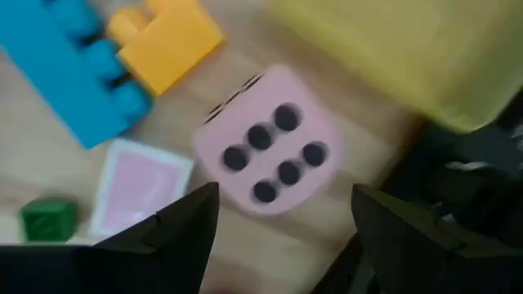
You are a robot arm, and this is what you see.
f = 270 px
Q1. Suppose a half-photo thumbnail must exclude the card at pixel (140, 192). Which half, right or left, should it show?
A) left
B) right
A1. B

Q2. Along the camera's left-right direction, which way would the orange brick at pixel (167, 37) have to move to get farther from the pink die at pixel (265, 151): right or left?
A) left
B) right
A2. A

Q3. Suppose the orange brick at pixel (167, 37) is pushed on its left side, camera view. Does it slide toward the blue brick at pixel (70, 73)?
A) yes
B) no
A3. B

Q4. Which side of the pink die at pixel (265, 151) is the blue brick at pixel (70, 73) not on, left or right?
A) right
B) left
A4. A

